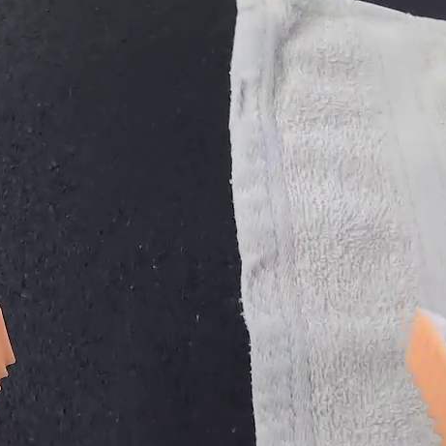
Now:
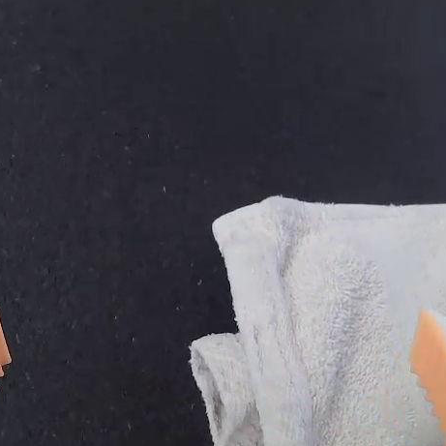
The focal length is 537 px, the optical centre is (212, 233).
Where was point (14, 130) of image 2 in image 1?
[27, 242]
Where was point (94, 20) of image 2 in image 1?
[120, 98]
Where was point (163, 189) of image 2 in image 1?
[198, 315]
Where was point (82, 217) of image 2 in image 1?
[103, 348]
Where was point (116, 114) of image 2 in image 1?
[144, 221]
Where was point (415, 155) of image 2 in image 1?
out of view
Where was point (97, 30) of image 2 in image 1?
[124, 111]
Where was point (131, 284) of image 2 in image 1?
[155, 426]
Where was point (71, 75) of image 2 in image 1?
[92, 172]
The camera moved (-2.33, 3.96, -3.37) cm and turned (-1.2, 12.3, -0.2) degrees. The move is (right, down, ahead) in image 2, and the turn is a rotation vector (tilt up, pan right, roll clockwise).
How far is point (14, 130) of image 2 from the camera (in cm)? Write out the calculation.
Match in image 1: (27, 242)
Lens distortion: too large to triangulate
Estimated depth ≈ 19.3 cm
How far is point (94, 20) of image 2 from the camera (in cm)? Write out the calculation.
Match in image 1: (120, 98)
Lens distortion: too large to triangulate
Estimated depth ≈ 21.9 cm
